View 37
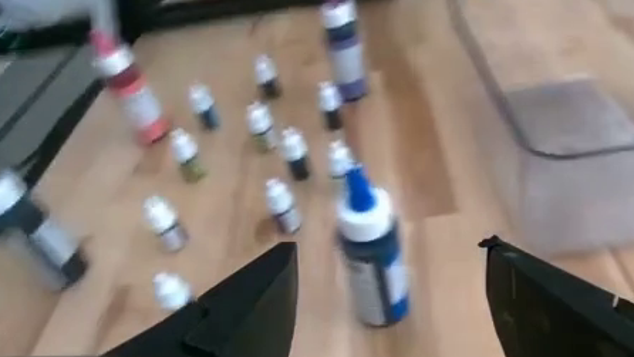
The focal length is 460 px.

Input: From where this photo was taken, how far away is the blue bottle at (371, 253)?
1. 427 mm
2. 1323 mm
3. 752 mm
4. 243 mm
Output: 4
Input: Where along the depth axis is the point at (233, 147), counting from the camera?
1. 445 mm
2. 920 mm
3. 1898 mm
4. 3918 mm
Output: 1
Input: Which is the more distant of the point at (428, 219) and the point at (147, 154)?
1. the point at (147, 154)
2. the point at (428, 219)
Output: 1
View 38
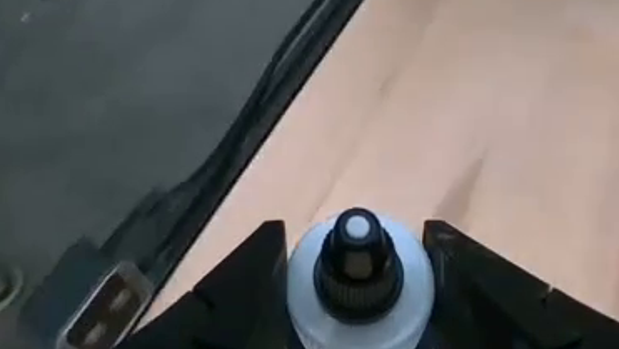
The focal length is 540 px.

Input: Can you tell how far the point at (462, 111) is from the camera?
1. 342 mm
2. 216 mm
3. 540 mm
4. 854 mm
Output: 1
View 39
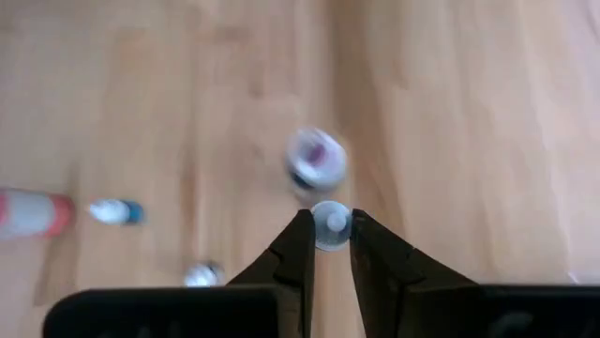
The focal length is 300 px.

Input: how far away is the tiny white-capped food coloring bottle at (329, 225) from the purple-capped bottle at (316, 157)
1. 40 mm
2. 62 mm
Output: 2
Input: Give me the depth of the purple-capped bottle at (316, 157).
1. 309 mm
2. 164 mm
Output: 2
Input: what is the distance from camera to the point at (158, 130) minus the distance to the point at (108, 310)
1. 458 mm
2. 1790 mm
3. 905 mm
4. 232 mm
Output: 4
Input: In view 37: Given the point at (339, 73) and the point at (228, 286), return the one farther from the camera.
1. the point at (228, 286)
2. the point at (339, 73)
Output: 2
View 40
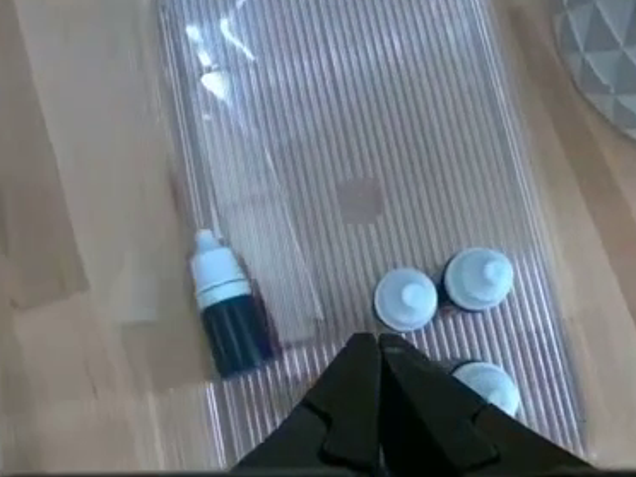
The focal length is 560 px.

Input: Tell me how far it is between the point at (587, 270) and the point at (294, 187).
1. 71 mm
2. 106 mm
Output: 2
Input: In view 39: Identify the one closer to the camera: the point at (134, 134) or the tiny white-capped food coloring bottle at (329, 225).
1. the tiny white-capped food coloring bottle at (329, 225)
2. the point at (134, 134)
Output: 1
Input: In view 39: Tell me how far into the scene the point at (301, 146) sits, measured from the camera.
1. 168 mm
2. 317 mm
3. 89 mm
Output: 1
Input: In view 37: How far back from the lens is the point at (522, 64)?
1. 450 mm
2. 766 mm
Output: 1
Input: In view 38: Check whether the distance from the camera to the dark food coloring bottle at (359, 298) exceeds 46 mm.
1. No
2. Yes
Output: 2
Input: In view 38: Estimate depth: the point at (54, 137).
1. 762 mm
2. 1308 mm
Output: 2
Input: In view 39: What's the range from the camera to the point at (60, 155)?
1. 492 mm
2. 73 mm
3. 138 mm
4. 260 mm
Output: 4
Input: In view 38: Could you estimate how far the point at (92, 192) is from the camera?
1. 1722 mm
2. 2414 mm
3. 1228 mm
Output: 3
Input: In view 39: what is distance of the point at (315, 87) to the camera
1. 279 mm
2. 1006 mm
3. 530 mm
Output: 1
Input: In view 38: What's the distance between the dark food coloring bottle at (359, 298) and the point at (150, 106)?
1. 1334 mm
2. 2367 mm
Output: 1
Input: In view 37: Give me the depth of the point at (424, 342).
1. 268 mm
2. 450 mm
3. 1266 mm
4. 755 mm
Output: 1
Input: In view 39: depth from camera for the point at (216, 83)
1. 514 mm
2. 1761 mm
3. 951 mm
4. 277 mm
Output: 4
